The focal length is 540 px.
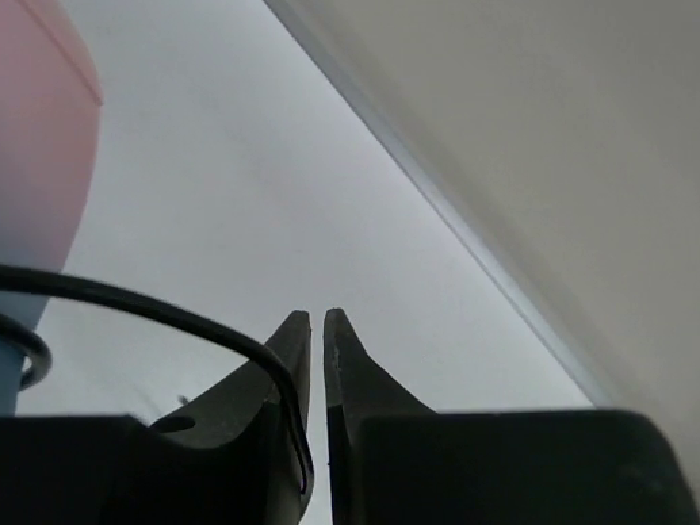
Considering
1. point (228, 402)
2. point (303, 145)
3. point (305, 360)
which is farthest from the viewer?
point (303, 145)

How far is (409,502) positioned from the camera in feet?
0.101

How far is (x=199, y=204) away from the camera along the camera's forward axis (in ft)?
1.585

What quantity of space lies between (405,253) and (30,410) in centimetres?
35.8

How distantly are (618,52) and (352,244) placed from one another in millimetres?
278

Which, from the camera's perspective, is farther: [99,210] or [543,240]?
[543,240]

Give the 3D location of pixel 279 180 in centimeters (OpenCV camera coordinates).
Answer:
(-6.9, -8.1, 52.4)

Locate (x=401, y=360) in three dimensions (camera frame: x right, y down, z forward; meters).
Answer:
(0.049, 0.093, 0.514)

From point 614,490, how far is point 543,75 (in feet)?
1.586

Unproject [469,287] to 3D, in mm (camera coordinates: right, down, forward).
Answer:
(127, 27, 575)

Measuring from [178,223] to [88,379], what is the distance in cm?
14.8

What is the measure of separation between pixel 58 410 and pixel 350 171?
34.4cm

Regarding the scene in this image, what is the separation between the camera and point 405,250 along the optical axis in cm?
55.8

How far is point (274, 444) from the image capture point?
0.199ft

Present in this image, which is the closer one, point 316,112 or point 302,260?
point 302,260

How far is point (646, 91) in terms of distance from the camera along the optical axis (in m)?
0.406

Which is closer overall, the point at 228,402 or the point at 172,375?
the point at 228,402

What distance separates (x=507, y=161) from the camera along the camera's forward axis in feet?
1.751

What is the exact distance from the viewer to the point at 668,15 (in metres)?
0.369

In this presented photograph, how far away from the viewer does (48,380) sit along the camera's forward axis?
390 mm

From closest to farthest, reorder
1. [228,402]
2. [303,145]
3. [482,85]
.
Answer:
[228,402] → [482,85] → [303,145]

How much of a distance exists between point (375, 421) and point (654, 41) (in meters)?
0.443

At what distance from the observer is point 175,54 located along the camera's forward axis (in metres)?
0.523
